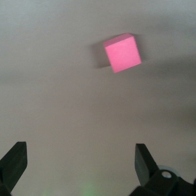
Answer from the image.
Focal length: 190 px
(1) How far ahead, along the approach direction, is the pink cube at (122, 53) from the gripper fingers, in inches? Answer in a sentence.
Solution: Projected onto the approach axis, the distance from the fingertips to the pink cube at (122, 53) comes to 8.7 in.
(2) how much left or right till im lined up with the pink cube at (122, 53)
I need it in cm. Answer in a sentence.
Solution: Measured sideways from the fingers, the position of the pink cube at (122, 53) is 7.0 cm to the right.
